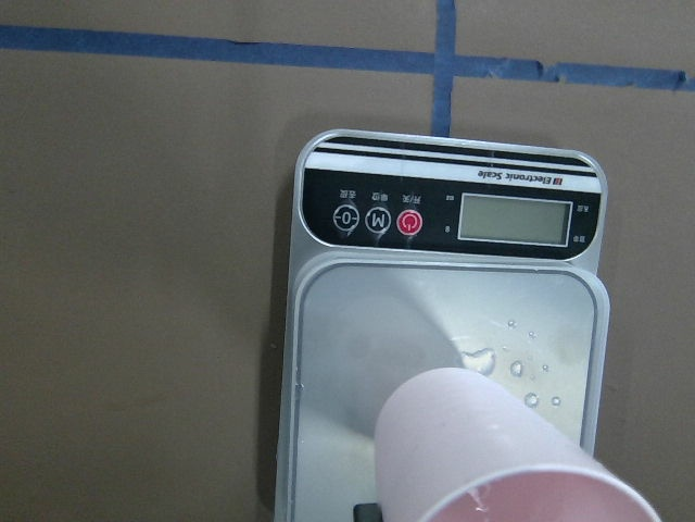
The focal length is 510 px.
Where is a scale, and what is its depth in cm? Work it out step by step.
Position in the image: (442, 250)
Endpoints: (287, 324), (604, 344)
Size in the image = sqrt((604 - 287)**2 + (344 - 324)**2) = 318 px
Actual size ~ 14.6 cm
Distance = focal length * actual size / size in the image = 510 * 14.6 / 318 = 23.4 cm
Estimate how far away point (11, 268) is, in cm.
23.1
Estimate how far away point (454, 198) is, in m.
0.232
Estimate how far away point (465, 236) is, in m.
0.235
